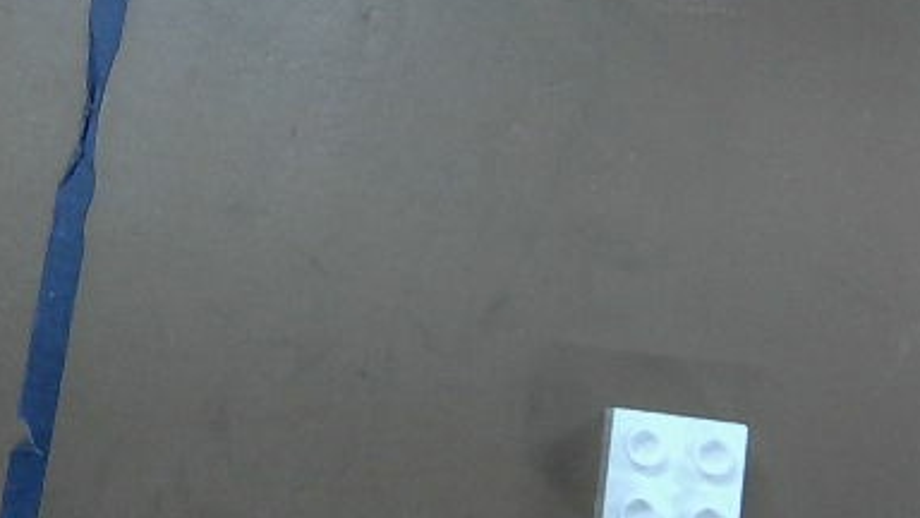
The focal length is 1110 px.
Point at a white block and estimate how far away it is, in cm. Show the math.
Pixel: (669, 483)
Edges: (602, 476), (742, 492)
Size in pixels = sqrt((742 - 602)^2 + (492 - 476)^2) = 141 px
Physical size ≈ 3.3 cm
Distance = focal length * physical size / size in pixels = 1110 * 3.3 / 141 = 26.0 cm
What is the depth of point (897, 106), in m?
0.288
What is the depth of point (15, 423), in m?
0.288
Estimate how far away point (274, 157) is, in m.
0.294
